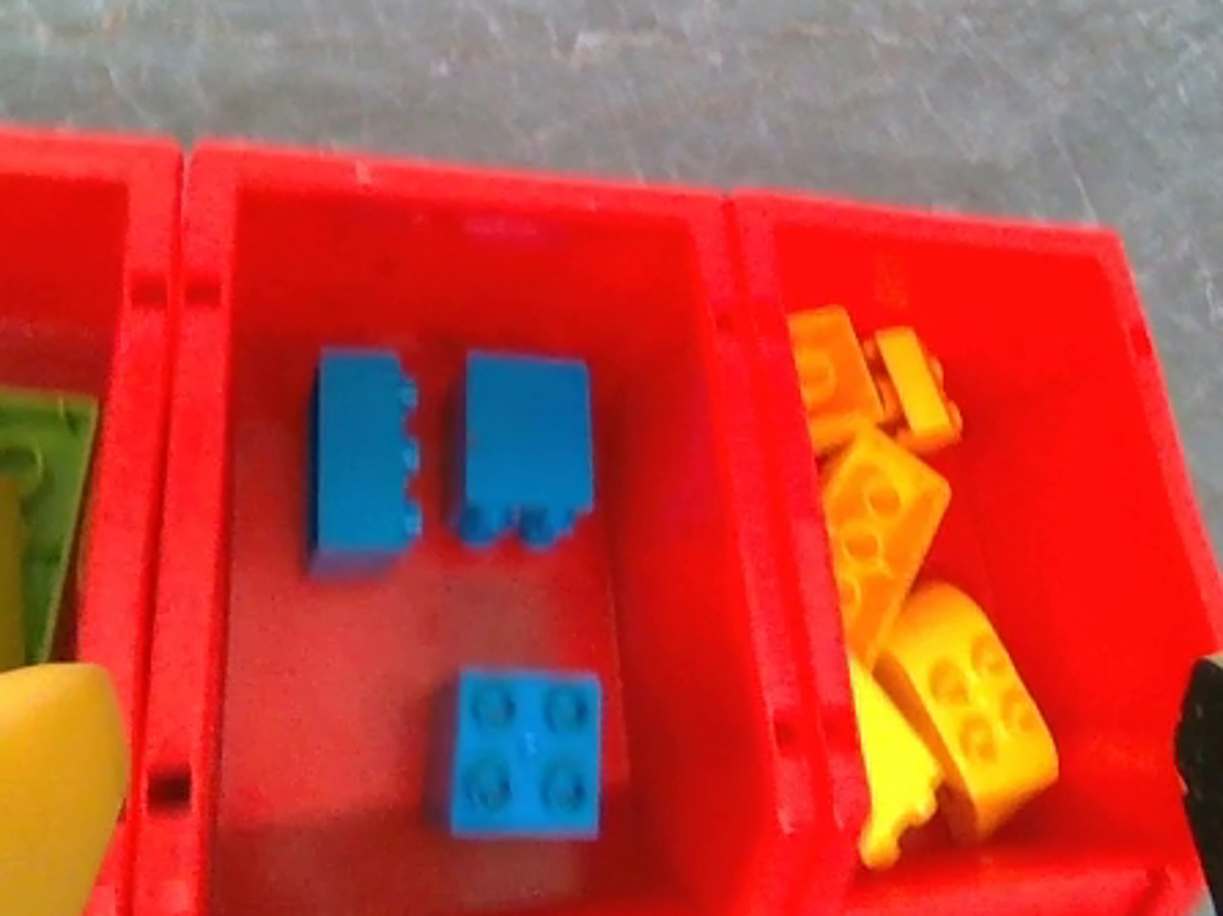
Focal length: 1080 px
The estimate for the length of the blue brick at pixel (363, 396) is 5.1 centimetres.
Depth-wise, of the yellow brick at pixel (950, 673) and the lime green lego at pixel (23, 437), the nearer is the lime green lego.
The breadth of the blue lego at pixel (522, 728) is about 3.3 centimetres.
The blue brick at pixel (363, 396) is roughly 2.4 centimetres across.
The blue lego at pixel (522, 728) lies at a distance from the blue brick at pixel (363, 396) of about 8.4 centimetres.
